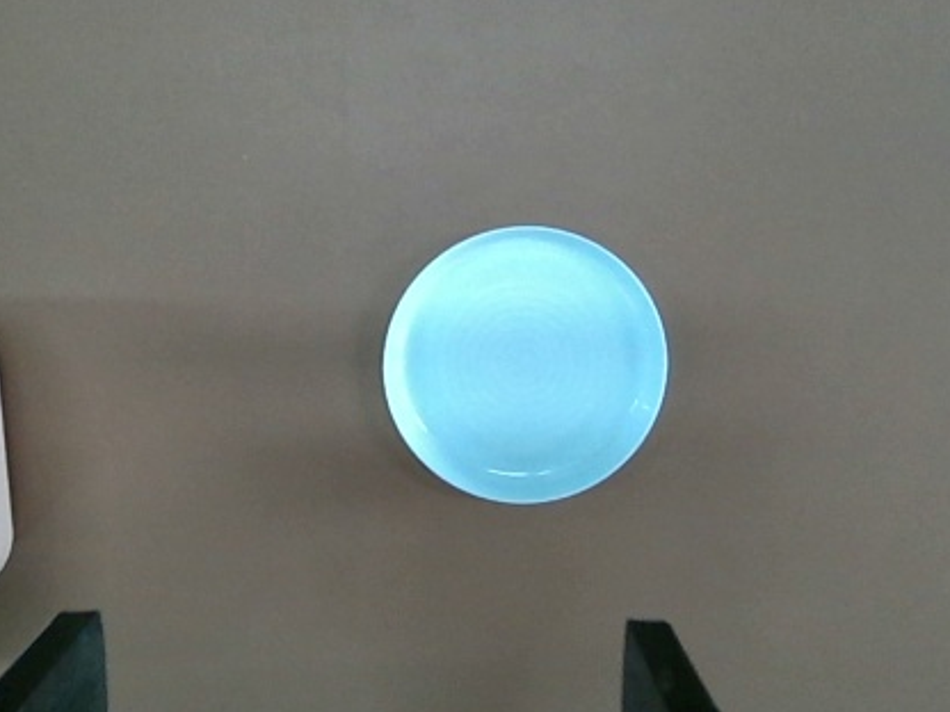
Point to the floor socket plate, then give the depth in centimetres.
I can't tell, because I don't see any floor socket plate.
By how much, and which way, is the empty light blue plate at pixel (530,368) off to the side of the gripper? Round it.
right by 8 cm
